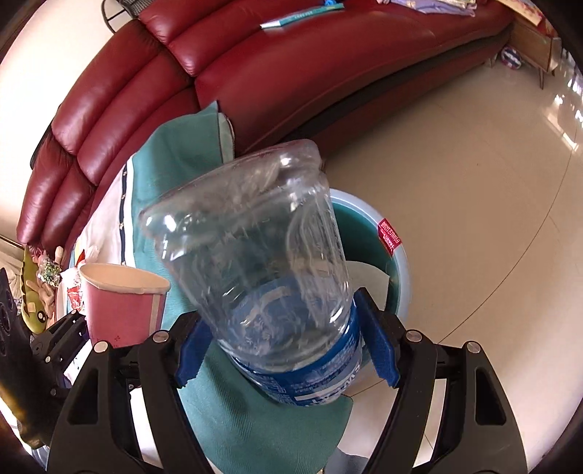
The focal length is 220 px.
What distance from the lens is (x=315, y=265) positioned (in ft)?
0.268

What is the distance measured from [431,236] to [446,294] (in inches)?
6.76

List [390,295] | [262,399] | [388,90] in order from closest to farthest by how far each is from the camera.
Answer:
[262,399]
[390,295]
[388,90]

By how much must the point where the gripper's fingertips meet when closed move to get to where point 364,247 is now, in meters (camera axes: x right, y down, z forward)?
(0.097, -0.022, 0.151)

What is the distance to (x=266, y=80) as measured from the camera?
1.397 ft

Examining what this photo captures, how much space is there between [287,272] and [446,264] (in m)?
0.624

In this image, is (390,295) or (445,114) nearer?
(390,295)

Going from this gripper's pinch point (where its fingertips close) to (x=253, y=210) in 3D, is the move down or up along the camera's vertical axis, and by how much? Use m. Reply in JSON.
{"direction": "up", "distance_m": 0.045}

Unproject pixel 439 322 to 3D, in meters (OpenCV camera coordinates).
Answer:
(0.408, 0.233, 0.474)

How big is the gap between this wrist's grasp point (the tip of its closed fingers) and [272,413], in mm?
151

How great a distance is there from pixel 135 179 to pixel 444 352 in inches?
20.12

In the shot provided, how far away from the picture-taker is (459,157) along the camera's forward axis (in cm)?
57.2

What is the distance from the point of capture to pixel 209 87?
21.48 inches

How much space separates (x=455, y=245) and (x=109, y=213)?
90.1cm

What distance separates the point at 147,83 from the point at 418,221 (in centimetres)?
115.2

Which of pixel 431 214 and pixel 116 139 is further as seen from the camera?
pixel 116 139

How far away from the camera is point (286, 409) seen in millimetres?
193

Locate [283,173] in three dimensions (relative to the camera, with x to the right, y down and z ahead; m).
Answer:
(-0.002, -0.023, 0.081)

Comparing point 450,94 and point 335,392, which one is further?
point 450,94

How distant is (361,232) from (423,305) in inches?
16.70

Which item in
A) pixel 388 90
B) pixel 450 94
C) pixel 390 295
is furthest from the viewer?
pixel 450 94

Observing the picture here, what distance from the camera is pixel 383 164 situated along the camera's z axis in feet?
2.234

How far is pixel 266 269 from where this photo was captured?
0.262ft

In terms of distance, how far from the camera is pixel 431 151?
62.1cm

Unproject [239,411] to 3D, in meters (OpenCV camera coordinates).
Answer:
(-0.045, 0.159, 0.155)

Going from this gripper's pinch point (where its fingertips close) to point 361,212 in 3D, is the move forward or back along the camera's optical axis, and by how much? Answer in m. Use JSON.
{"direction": "forward", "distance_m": 0.096}

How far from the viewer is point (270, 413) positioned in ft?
0.569
